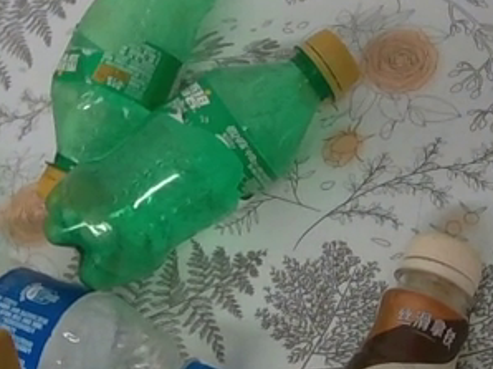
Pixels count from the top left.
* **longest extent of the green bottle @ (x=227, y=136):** 15.1 centimeters
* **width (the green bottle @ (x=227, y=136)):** 5.2 centimeters
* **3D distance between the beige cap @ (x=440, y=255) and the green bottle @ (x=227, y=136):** 10.2 centimeters
